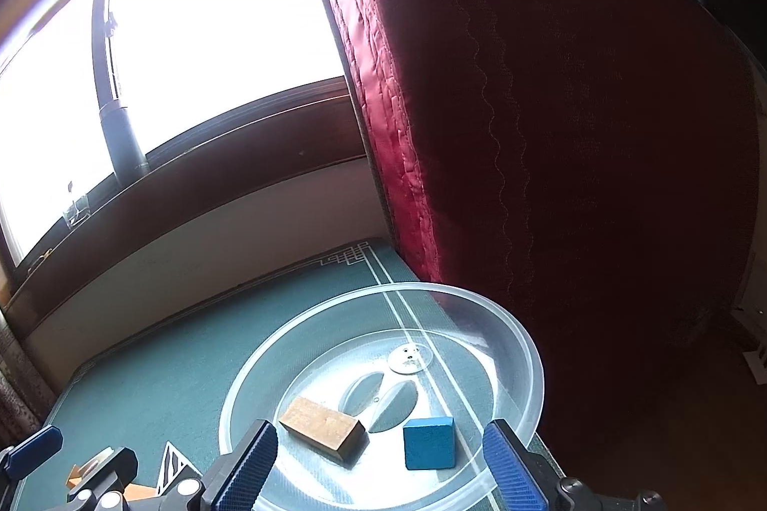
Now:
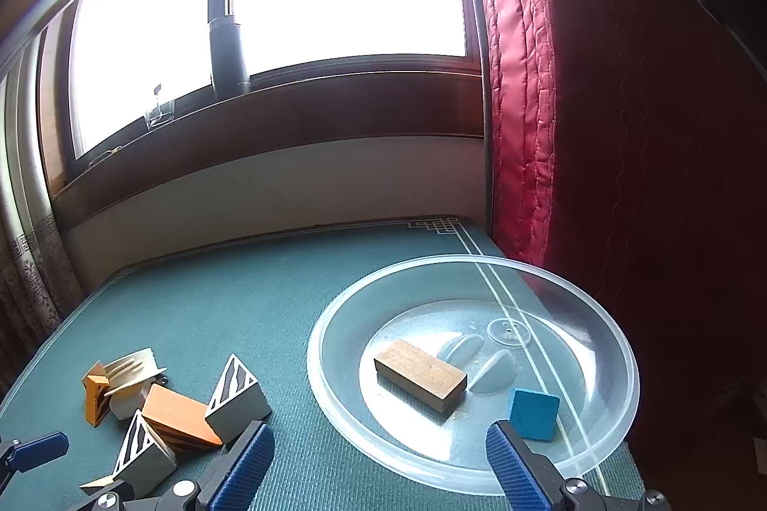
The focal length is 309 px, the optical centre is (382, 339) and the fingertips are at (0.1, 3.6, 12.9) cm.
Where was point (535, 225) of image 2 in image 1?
[423, 236]
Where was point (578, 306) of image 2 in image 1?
[472, 311]
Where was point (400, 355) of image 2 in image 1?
[300, 413]
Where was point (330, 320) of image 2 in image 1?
[238, 391]
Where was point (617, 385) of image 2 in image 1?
[520, 381]
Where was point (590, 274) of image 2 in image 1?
[494, 268]
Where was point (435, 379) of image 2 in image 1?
[330, 431]
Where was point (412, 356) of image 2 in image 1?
[310, 412]
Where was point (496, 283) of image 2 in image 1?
[400, 307]
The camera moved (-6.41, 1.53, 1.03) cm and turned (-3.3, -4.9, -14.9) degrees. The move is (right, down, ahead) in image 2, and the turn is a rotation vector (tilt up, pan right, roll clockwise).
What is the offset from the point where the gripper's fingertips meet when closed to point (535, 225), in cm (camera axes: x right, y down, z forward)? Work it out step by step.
Same point in image 1: (423, 236)
Lens distortion: too large to triangulate
Estimated depth ≈ 27.6 cm
Right of the camera ≈ 15.8 cm
Down from the camera ≈ -11.8 cm
Offset = (right, down, depth) − fingertips = (15.8, -11.8, 27.6) − (0.1, 3.6, 12.9) = (15.7, -15.4, 14.7) cm
Between the fingers? no
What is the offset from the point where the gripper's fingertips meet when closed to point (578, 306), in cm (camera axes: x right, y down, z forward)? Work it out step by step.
Same point in image 1: (472, 311)
Lens distortion: too large to triangulate
Estimated depth ≈ 22.3 cm
Right of the camera ≈ 16.6 cm
Down from the camera ≈ -2.8 cm
Offset = (right, down, depth) − fingertips = (16.6, -2.8, 22.3) − (0.1, 3.6, 12.9) = (16.5, -6.4, 9.4) cm
Between the fingers? no
